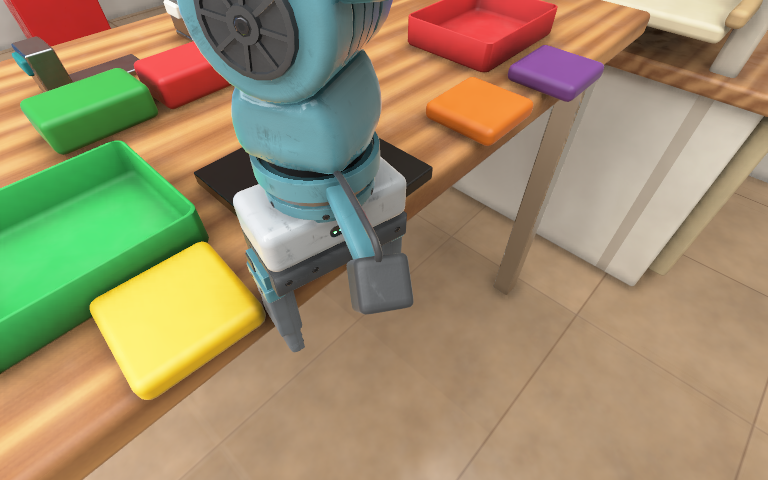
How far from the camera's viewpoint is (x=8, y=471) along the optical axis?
234mm

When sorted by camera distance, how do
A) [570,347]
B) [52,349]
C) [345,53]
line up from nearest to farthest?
[345,53]
[52,349]
[570,347]

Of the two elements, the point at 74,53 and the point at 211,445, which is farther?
the point at 211,445

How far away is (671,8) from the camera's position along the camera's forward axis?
780mm

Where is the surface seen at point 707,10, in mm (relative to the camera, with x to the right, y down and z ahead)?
(603, -427, 773)

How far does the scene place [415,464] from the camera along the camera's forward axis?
941mm

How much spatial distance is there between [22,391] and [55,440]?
0.153 feet

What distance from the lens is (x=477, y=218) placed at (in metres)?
1.466

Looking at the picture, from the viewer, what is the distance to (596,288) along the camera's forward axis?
4.149 feet

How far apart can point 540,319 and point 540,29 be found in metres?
0.831

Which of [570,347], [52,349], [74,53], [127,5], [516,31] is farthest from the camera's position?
[127,5]

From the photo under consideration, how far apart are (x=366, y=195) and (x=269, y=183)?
0.053 m

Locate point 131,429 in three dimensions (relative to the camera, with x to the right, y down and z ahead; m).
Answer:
(-0.164, 0.123, 0.269)

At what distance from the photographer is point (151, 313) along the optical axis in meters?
0.277

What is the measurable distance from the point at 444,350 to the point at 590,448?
40.0cm

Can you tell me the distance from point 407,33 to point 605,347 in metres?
0.972

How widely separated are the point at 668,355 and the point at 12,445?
1330mm

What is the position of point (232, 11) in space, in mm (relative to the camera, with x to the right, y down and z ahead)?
(-53, -80, 145)

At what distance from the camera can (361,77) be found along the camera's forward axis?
19.8 cm

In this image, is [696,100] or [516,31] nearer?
[516,31]

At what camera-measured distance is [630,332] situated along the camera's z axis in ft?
3.820

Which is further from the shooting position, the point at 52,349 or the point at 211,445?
the point at 211,445

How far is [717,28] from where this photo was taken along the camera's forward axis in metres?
0.726
